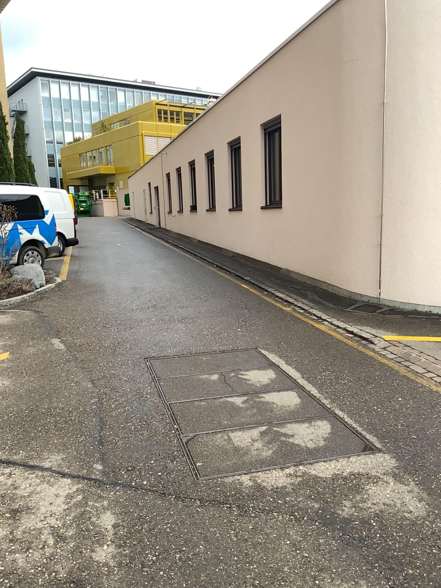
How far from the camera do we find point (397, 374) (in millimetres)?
4457

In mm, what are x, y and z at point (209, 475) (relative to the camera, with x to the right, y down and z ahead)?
(-60, 1072, 2791)

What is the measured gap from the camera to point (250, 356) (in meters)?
4.89

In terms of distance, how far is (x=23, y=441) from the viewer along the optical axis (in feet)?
10.4

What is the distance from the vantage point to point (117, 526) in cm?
235

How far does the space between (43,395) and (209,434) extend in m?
1.48

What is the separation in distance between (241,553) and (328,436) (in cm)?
126

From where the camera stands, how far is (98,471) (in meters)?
2.83

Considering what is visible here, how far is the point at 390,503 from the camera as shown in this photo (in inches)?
99.8

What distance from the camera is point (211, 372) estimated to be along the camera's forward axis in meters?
4.46

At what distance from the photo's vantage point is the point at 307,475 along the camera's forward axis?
2789 mm

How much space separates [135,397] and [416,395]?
2.28 meters

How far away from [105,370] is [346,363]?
2.29m

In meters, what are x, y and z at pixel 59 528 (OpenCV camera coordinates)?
(-0.76, 1.15, 2.34)

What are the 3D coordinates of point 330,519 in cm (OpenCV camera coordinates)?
(55, 114, 241)

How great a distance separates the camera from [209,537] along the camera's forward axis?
2.27 metres

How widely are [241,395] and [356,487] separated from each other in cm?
141
